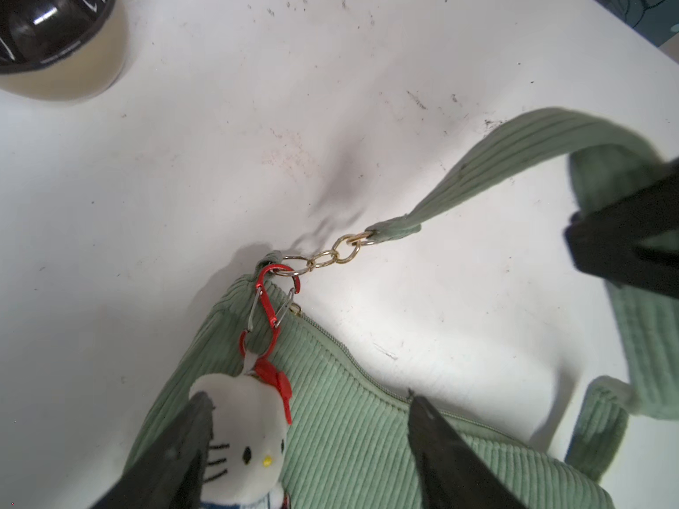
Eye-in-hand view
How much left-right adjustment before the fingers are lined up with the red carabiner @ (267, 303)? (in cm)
Looks like 2.5 centimeters to the left.
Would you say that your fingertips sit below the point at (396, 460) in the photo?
No.
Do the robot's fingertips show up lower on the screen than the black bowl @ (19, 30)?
Yes.
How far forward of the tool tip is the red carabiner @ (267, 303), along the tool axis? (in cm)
I'd say 7.1 centimeters.
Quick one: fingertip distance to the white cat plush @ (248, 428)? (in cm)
I estimate 5.4 centimeters.
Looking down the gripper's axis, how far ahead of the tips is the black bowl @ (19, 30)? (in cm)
About 18.2 centimeters along the axis.
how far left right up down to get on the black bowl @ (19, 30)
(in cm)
Roughly 20.3 centimeters to the left and 11.6 centimeters up.
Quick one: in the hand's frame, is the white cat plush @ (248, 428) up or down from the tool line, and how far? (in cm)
The TCP, moving up or down in the gripper frame to center on the white cat plush @ (248, 428), needs to go 4.2 centimeters down.
